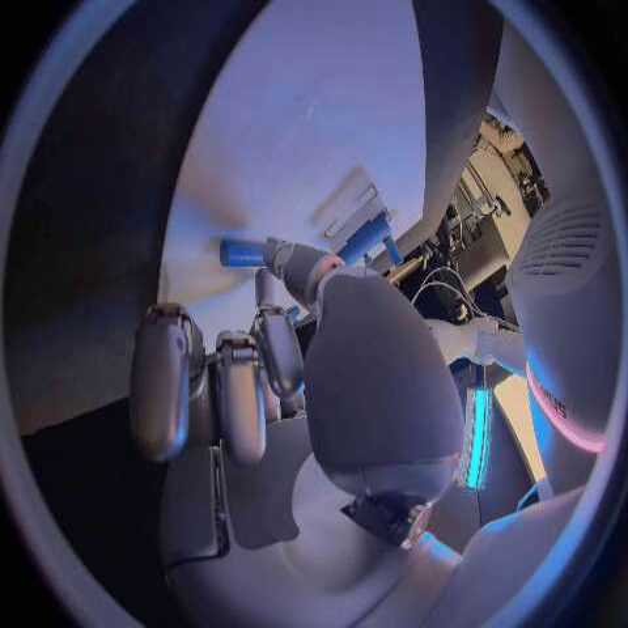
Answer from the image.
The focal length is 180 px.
1. How far from the board at (x=314, y=119) is the blue peg at (x=242, y=253)? Reply in plain English.
It comes to 3.2 inches.
2. How far from the point at (x=331, y=246) is the point at (x=364, y=173)? Reply in plain English.
It comes to 2.6 inches.
3. How far from the point at (x=402, y=169) is the point at (x=258, y=181)? Reply in plain English.
It comes to 5.5 inches.
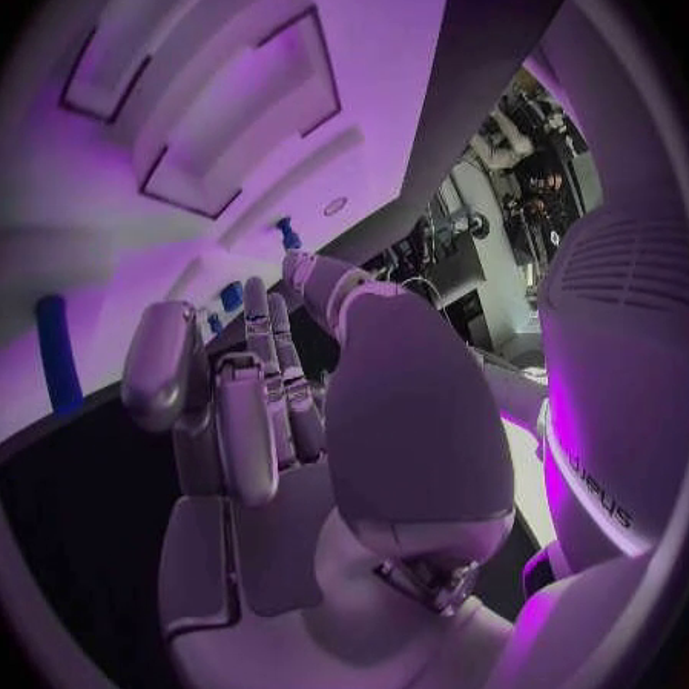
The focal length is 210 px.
4. How far from the point at (x=507, y=329) is the point at (x=444, y=244)? Reply in plain English.
It comes to 80.7 inches.
5. How far from the point at (x=384, y=146) is the point at (x=474, y=267)? Reply in plain English.
It comes to 64.2 inches.
6. How far from the point at (x=355, y=237) is the point at (x=258, y=264)? Reply in plain English.
It comes to 7.2 inches.
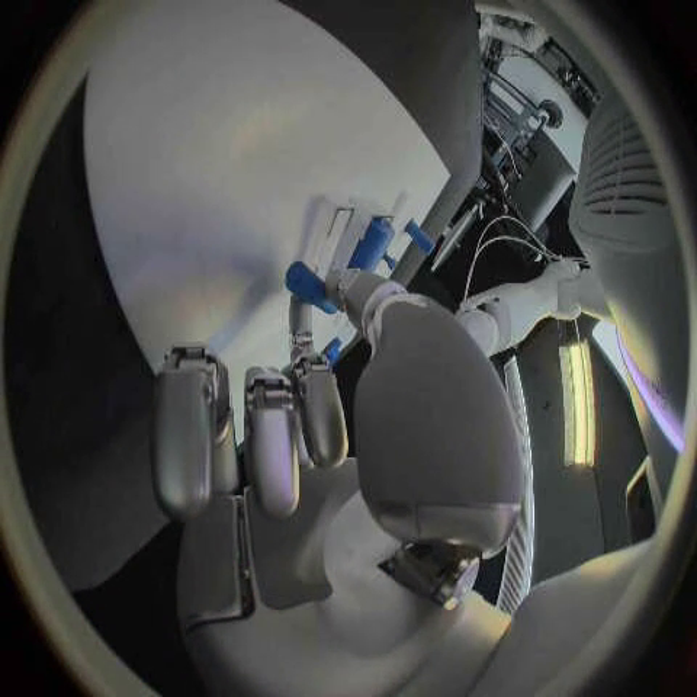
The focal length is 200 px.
7. How far from the point at (x=295, y=143) is the board at (x=219, y=190)? Reply in plain English.
It comes to 1.5 inches.
8. How far from the point at (x=371, y=241) is the point at (x=182, y=270)? Reply in plain English.
It comes to 4.8 inches.
9. How far from the point at (x=517, y=307) is the point at (x=205, y=286)? Reply in plain English.
It comes to 19.5 inches.
